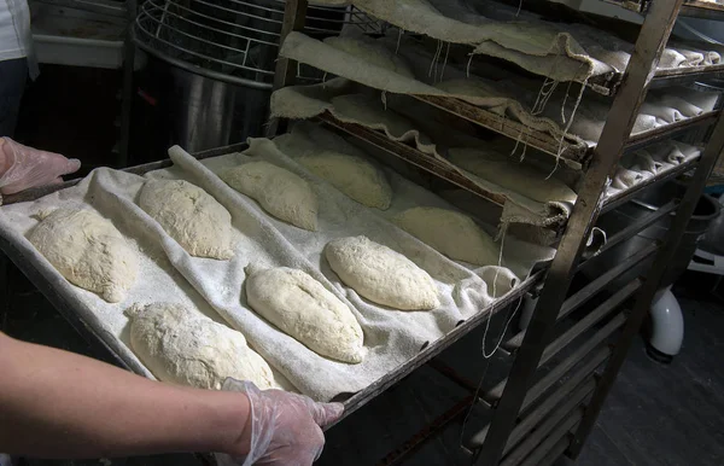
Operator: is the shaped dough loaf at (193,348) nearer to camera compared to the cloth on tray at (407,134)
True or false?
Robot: True.
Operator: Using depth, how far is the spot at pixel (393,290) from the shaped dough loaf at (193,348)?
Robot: 28.2 cm.
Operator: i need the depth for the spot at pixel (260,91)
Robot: 162.0 cm.
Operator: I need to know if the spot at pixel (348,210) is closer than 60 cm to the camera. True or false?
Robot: False.
